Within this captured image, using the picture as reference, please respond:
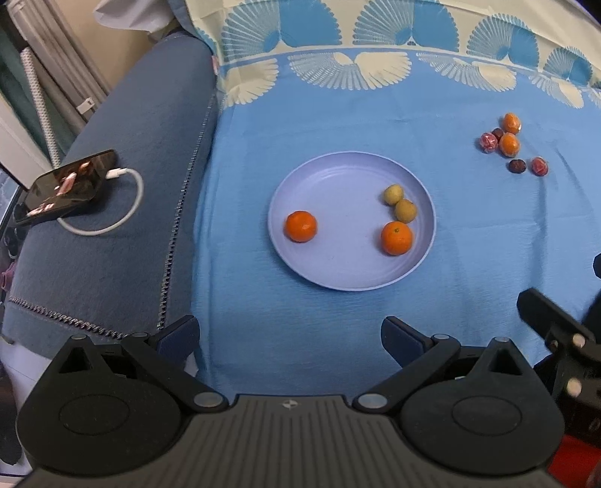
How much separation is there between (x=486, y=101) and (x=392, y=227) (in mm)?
411

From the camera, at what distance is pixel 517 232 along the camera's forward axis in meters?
0.284

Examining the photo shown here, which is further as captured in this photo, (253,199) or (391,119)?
(391,119)

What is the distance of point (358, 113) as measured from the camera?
0.439m

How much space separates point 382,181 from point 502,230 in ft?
0.589

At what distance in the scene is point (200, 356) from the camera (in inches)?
10.90

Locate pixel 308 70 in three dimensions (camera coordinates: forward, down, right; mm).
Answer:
(518, -391, 34)

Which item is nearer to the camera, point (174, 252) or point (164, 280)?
point (164, 280)

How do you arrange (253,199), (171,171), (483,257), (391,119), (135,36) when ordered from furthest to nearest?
(135,36) → (391,119) → (253,199) → (171,171) → (483,257)

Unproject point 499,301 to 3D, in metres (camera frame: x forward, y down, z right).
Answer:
(0.255, 0.059, 0.239)

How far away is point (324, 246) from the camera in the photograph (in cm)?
32.7

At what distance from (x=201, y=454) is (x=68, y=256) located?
0.257m

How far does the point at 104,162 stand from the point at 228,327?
229 mm

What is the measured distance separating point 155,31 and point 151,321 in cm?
67.9

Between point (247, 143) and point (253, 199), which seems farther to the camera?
point (247, 143)

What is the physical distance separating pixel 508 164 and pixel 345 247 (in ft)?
1.030

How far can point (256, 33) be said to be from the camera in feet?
1.542

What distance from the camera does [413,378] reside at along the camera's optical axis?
0.221 ft

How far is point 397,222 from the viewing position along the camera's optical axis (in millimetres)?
298

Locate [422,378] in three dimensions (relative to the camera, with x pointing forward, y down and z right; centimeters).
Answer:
(6.7, 3.6, 3.7)

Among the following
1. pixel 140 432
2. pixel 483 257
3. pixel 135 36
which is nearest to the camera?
pixel 140 432

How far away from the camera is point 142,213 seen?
272mm

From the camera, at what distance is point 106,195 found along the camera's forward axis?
0.781 ft
